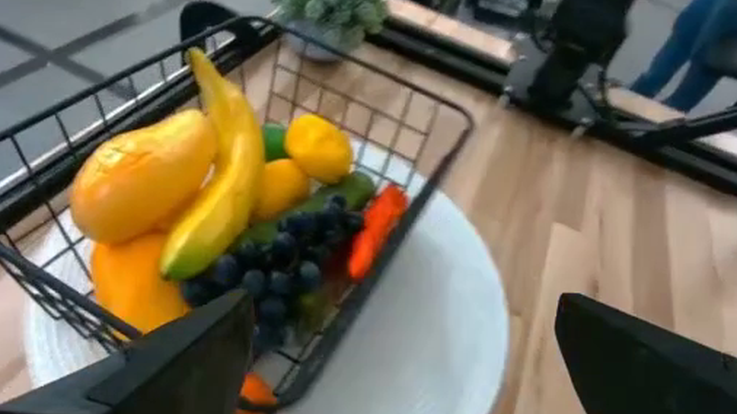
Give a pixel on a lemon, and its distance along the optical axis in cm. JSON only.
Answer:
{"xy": [316, 145], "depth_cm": 39.3}

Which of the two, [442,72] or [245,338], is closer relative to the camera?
[245,338]

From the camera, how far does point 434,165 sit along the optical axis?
1.732 ft

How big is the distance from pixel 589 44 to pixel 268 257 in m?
0.486

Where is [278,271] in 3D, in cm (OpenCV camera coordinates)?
(-5.9, 4.3, 31.0)

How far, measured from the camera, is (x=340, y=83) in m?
0.601

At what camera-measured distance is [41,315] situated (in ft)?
1.042

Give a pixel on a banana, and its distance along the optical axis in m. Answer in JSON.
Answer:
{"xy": [219, 171], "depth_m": 0.348}

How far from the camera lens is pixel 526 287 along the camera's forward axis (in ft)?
1.403

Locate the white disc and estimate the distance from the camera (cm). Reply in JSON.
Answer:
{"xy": [412, 360], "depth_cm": 35.1}

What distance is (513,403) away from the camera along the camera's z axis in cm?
34.5

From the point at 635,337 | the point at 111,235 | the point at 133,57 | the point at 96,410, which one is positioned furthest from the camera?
the point at 133,57

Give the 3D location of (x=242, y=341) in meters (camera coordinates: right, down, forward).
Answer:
(-0.026, 0.028, 0.096)

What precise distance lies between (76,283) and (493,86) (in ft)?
1.792

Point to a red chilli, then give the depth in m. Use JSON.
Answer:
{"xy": [377, 229], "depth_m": 0.363}

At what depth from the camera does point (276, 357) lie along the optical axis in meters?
0.330

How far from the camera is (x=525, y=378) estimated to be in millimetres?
362

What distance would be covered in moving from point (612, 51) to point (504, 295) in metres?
0.365

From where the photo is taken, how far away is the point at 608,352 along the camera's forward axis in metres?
0.086

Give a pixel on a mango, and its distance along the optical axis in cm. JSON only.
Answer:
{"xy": [137, 178], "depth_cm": 29.3}

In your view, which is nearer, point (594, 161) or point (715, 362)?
point (715, 362)

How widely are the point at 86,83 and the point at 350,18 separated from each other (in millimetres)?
1751
